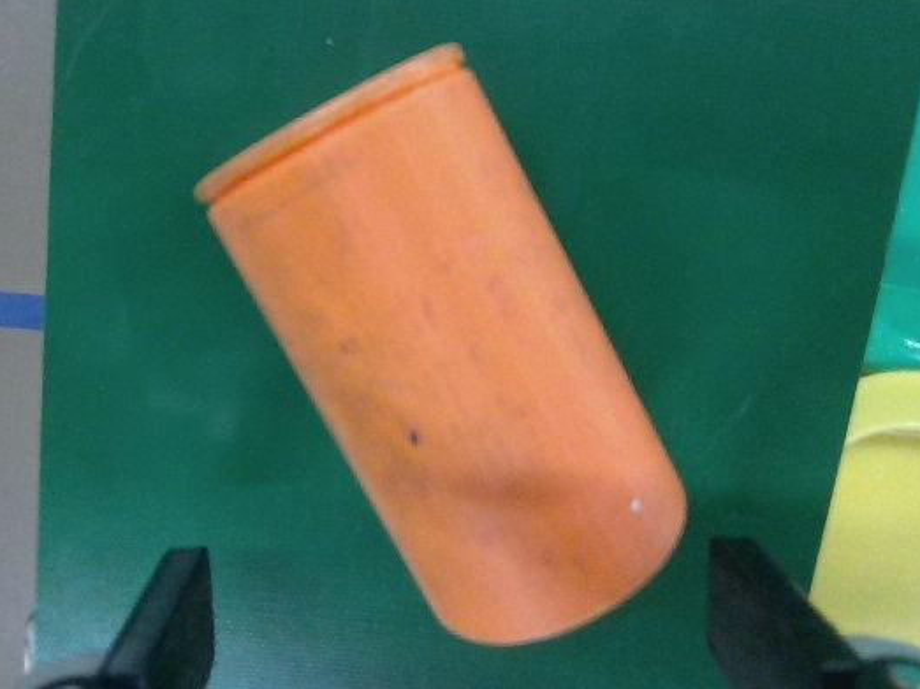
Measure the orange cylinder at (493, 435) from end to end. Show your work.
Physical size: about 9.1 cm
Edges: (320, 107), (590, 619)
Size in pixels = sqrt((590 - 320)^2 + (619 - 107)^2) = 579 px
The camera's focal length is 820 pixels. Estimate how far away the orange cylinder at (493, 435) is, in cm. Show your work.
Distance = focal length * physical size / size in pixels = 820 * 9.1 / 579 = 12.9 cm
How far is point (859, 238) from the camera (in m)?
0.14
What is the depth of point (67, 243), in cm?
14.6
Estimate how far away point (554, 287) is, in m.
0.13
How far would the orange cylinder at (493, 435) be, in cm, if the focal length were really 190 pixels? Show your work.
Distance = focal length * physical size / size in pixels = 190 * 9.1 / 579 = 3.0 cm
